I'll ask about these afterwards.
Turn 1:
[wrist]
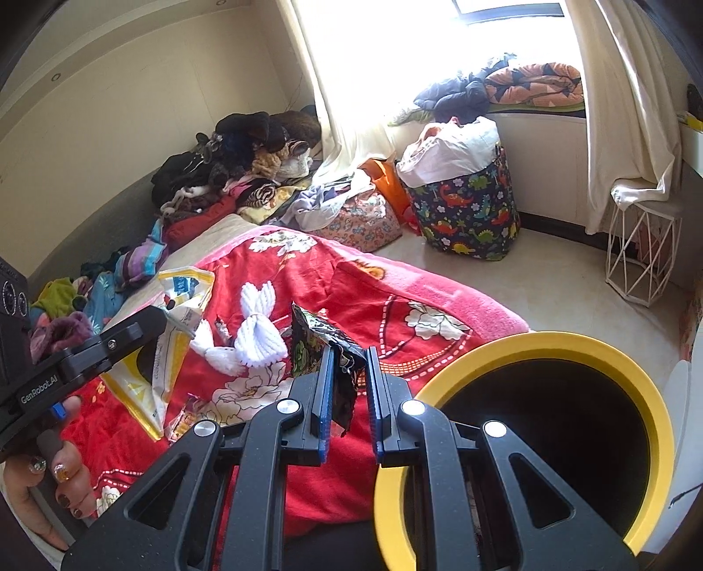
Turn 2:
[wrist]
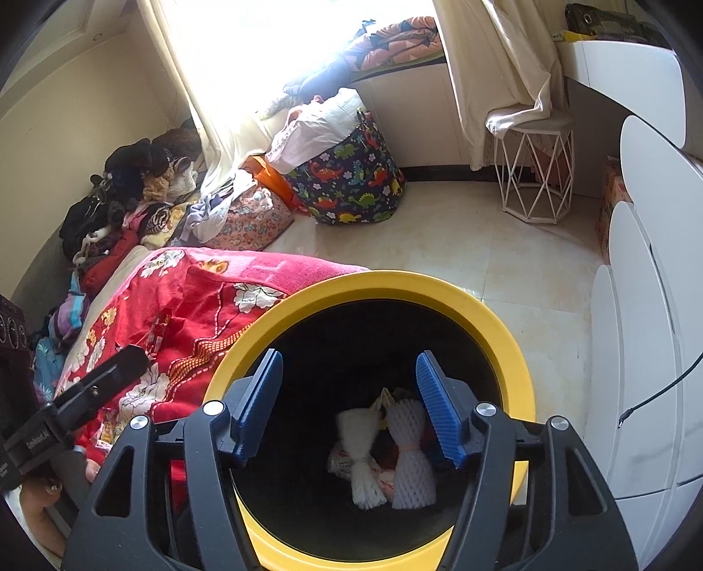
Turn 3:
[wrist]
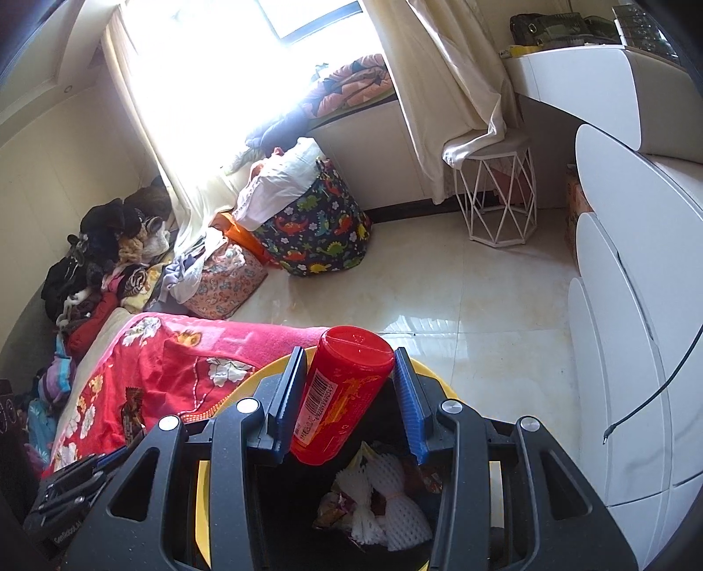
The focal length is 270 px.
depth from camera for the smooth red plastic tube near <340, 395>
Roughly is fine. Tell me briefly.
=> Somewhere near 0.1m.
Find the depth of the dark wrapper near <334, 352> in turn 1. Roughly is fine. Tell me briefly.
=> Roughly 0.1m.
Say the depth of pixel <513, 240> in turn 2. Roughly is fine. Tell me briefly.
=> I'd say 0.9m.
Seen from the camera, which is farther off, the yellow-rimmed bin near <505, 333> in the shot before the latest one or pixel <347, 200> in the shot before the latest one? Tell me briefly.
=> It would be pixel <347, 200> in the shot before the latest one.
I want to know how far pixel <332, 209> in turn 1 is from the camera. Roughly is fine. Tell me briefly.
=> It's about 1.4m away.
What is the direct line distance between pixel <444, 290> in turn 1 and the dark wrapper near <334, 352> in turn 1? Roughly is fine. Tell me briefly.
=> 0.3m or so.
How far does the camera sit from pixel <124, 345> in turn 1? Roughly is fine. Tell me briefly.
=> Around 0.1m.
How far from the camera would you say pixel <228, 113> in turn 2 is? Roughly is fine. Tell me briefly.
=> 1.4m.
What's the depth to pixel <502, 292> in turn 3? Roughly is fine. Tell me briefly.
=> Its depth is about 0.8m.
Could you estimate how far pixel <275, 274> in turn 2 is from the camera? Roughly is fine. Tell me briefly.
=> About 0.4m from the camera.
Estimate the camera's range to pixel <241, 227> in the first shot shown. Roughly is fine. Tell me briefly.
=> I'd say 1.1m.
